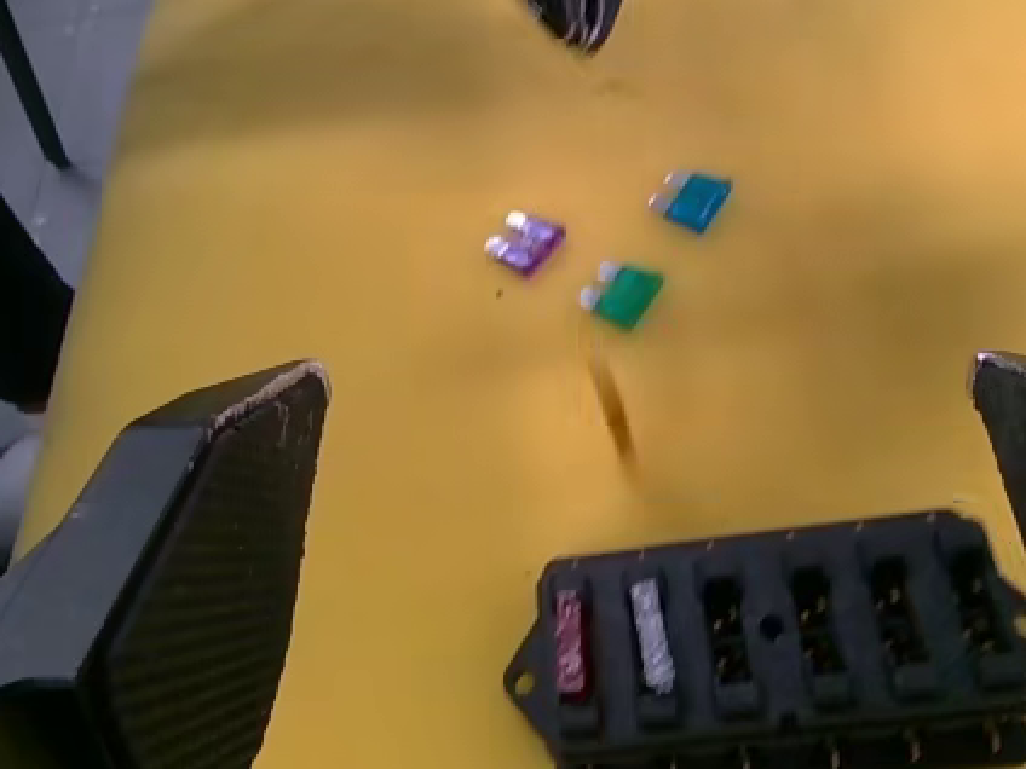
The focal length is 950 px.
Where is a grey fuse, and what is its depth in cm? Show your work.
Position in the image: (652, 639)
Edges: (643, 578), (662, 695)
Apparent size = √((662 - 643)² + (695 - 578)²) = 119 px
Actual size ≈ 2.1 cm
Distance from the camera = focal length × actual size / apparent size = 950 × 2.1 / 119 = 16.8 cm
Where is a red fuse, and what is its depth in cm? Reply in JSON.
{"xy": [569, 644], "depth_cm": 17.3}
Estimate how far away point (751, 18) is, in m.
0.300
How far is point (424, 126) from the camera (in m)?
0.296
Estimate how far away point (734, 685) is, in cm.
16.7
